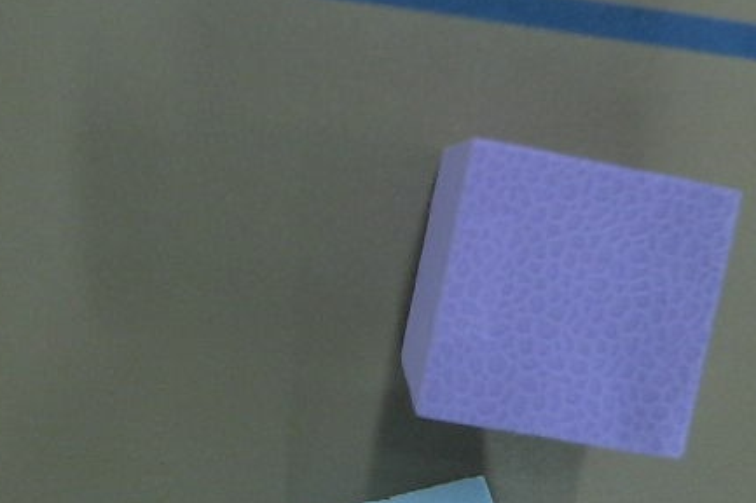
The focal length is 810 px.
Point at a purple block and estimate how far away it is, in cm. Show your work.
Pixel: (570, 278)
Endpoints: (539, 434), (594, 162)
Apparent size = √((594 - 539)² + (434 - 162)²) = 278 px
Real size ≈ 6.0 cm
Depth = focal length × real size / apparent size = 810 × 6.0 / 278 = 17.5 cm
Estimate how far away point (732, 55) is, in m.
0.233
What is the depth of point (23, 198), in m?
0.225
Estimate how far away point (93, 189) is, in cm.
22.5
